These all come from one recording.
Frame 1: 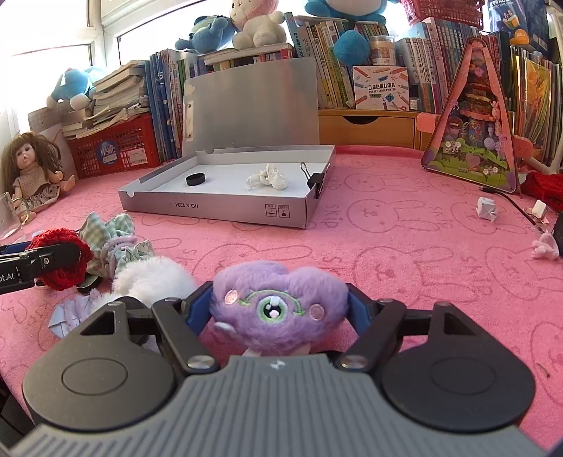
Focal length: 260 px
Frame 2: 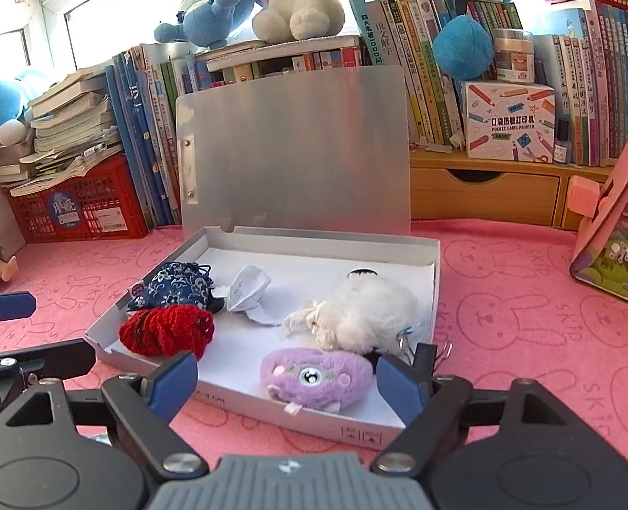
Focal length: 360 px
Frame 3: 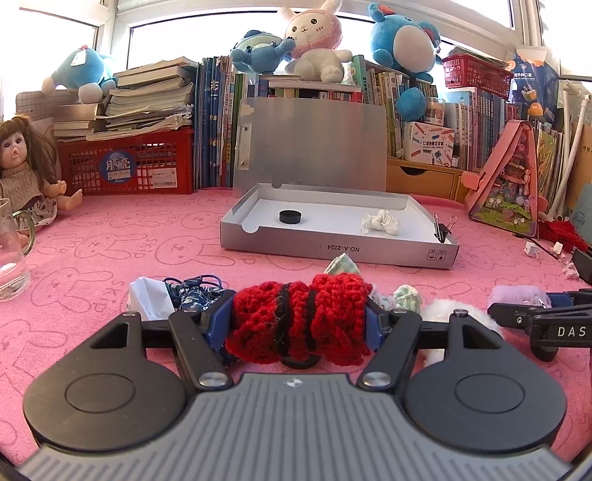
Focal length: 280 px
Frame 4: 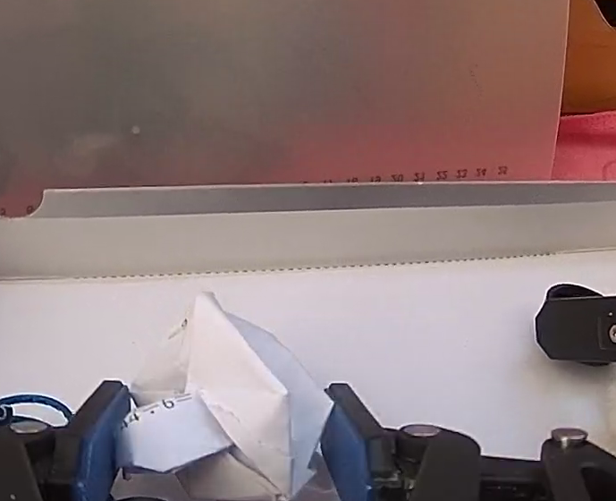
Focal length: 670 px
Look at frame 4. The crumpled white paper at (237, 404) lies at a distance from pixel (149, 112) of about 14 cm.
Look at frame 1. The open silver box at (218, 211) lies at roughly 30 cm from the camera.
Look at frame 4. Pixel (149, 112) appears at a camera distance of 24 cm.
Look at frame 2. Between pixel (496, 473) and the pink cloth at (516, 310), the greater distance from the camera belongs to the pink cloth at (516, 310).
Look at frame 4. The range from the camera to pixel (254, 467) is 13 cm.
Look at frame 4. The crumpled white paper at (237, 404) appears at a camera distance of 13 cm.
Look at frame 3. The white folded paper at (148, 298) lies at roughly 18 cm from the camera.
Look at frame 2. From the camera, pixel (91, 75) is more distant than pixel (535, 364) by 16 cm.
